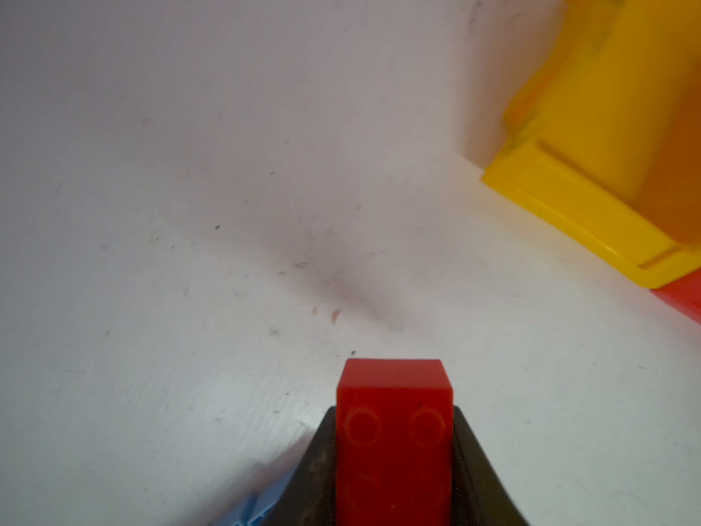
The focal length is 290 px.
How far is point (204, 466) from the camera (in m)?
0.166
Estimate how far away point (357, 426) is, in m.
0.075
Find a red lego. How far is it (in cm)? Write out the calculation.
Pixel: (392, 395)
Edge pixels: (337, 442), (451, 442)
Size in pixels = 451 - 337 = 114 px
True size: about 2.9 cm
Depth = focal length * true size / size in pixels = 290 * 2.9 / 114 = 7.4 cm
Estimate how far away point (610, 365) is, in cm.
20.1
